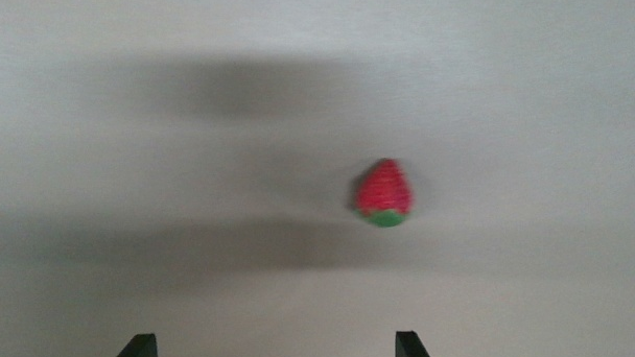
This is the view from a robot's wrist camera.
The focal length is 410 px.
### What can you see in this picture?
A red strawberry with a green top on a plain greyish surface, and two black gripper tips at the bottom edge.

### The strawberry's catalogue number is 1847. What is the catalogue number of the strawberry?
1847

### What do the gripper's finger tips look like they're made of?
Black rubber or plastic

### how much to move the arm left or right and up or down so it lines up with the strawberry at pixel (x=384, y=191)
56 millimetres to the right, then 52 millimetres up.

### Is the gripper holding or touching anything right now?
No, the gripper doesn't appear to be holding or touching anything.

